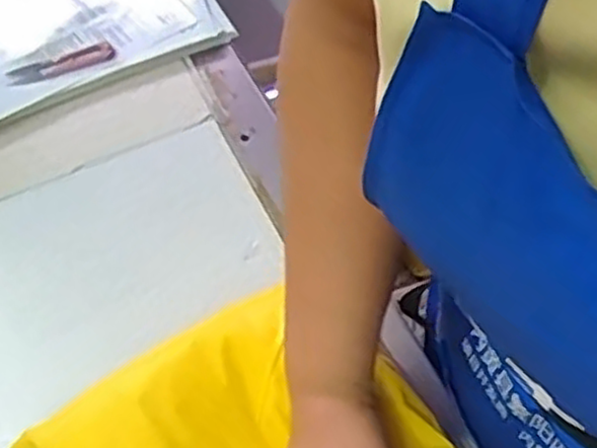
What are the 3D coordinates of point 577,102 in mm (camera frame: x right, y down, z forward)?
(75, -32, 198)

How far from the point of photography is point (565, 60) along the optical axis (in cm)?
19.5

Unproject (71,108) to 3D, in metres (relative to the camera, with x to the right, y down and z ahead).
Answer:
(-0.214, -0.107, 0.736)

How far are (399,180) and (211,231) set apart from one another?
36.9 centimetres

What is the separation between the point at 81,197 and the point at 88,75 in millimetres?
156

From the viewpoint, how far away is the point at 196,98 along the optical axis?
0.73m

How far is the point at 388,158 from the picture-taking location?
260mm

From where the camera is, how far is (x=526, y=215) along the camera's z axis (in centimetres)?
21.6

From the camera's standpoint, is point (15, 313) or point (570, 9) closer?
point (570, 9)

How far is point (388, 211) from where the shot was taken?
275 mm

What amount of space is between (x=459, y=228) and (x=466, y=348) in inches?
7.33

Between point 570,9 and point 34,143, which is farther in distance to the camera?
point 34,143

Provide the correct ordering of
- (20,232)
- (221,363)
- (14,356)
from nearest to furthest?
1. (221,363)
2. (14,356)
3. (20,232)

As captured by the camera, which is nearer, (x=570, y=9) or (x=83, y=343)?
(x=570, y=9)

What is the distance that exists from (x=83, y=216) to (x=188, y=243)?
10.3cm

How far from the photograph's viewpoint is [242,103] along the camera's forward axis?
2.345 feet

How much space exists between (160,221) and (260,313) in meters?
0.16

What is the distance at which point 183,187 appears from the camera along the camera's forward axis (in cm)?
65.4

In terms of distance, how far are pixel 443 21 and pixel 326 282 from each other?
183mm

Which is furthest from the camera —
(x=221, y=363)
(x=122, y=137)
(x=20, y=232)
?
(x=122, y=137)

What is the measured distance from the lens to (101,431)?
0.44m

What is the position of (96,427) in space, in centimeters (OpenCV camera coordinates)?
(-12.1, 12.3, 44.7)

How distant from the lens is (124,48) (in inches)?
30.42
